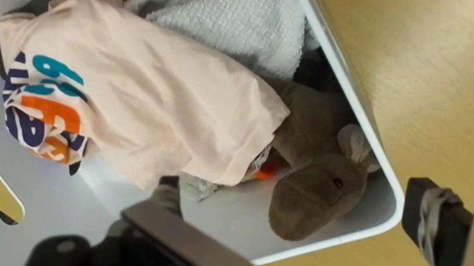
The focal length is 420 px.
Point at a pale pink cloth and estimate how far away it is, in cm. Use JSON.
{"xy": [180, 112], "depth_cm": 35.2}
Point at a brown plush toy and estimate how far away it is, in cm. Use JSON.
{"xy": [320, 143], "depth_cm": 30.4}
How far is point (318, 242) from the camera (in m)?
0.299
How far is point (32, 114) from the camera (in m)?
0.374
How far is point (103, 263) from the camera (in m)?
0.107
